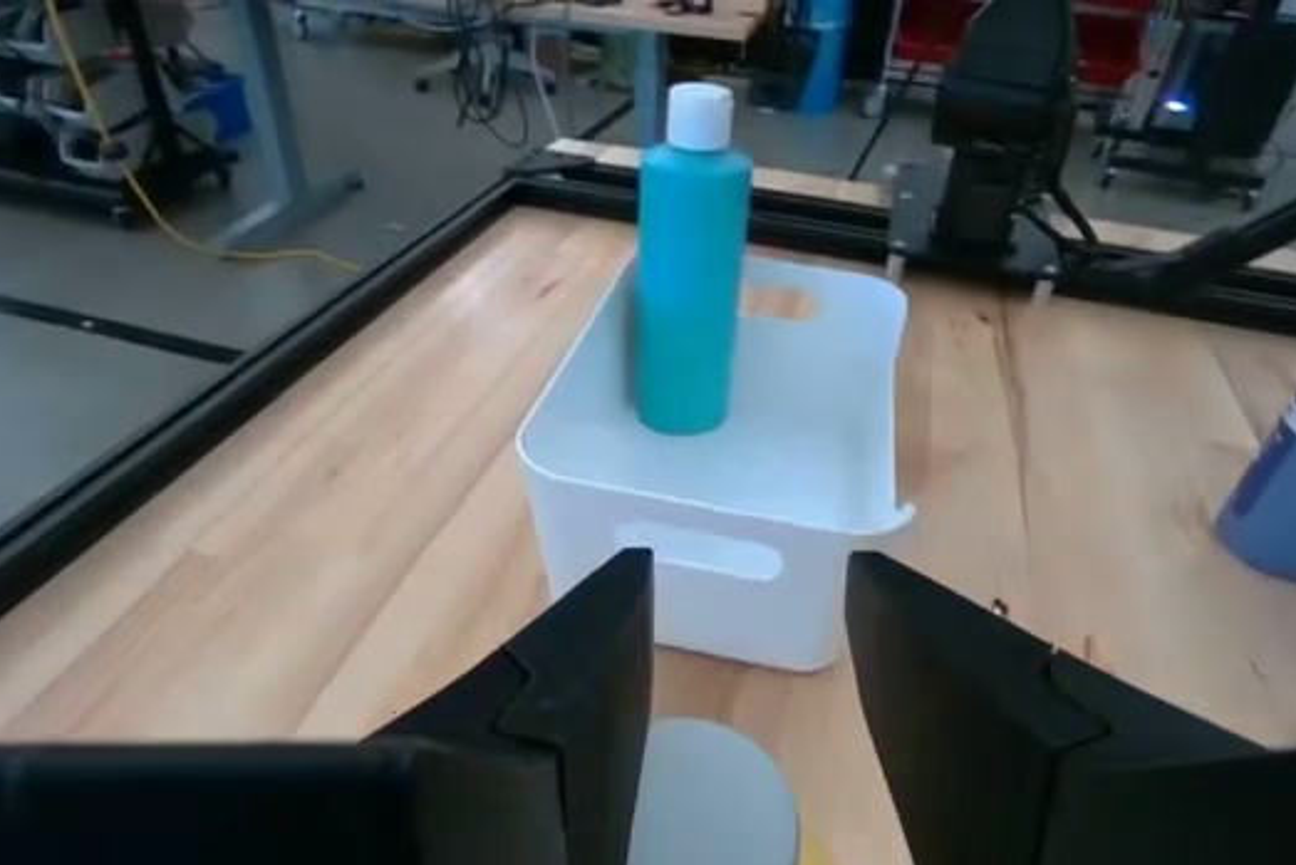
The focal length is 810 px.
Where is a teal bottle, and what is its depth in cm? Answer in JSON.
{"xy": [692, 169], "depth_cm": 33.6}
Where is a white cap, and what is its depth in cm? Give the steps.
Pixel: (700, 100)
Edge pixels: (700, 83), (700, 149)
Size in pixels = 149 - 83 = 66 px
Physical size ≈ 2.7 cm
Distance from the camera = focal length * physical size / size in pixels = 810 * 2.7 / 66 = 33.1 cm
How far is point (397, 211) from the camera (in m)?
2.771
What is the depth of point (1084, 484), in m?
0.413
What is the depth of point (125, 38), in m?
2.380
